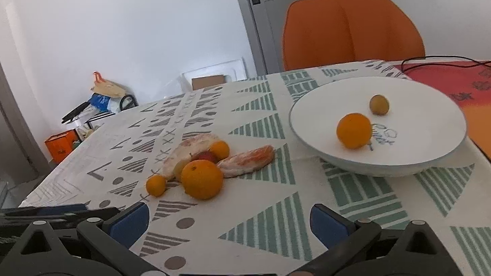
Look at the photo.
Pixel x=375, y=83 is 3.1 centimetres above the table.
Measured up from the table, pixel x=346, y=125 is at 2.9 centimetres.
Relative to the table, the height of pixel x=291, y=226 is 0.0 centimetres.
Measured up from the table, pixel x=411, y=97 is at 2.4 centimetres.
